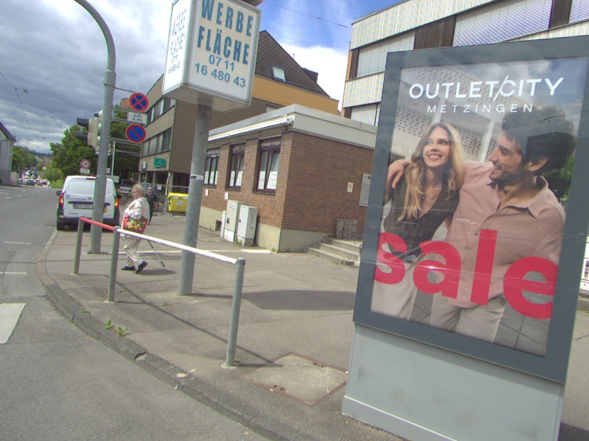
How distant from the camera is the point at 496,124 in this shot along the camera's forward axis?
243cm

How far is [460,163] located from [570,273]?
92 cm

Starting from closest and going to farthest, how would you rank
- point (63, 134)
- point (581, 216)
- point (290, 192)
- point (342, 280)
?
1. point (581, 216)
2. point (342, 280)
3. point (290, 192)
4. point (63, 134)

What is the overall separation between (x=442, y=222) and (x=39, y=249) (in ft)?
33.3

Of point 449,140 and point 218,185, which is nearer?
point 449,140

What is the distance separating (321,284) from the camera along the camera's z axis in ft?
25.2

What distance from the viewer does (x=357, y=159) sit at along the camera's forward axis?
12.9 metres

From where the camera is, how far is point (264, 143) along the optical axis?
14053 mm

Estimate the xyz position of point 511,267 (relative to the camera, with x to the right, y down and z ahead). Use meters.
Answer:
(1.33, 0.28, 2.35)

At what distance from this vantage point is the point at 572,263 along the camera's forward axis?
2153 millimetres

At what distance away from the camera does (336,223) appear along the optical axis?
42.0 ft

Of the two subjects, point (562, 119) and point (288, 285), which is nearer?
point (562, 119)

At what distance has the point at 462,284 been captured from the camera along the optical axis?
2.52m

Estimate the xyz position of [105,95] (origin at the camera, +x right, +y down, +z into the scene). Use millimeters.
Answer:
(-4062, -2612, 9144)

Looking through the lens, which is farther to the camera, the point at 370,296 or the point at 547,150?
the point at 370,296

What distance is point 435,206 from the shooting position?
2.63 meters

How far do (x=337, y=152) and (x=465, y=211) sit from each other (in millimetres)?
10266

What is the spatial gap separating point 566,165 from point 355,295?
4968 millimetres

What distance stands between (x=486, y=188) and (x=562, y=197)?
436 mm

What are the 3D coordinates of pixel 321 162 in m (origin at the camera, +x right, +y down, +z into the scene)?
(0.85, -1.72, 12.33)

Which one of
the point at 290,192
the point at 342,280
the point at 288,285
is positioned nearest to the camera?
the point at 288,285

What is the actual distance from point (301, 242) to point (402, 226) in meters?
9.59

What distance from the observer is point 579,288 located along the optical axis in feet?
6.95
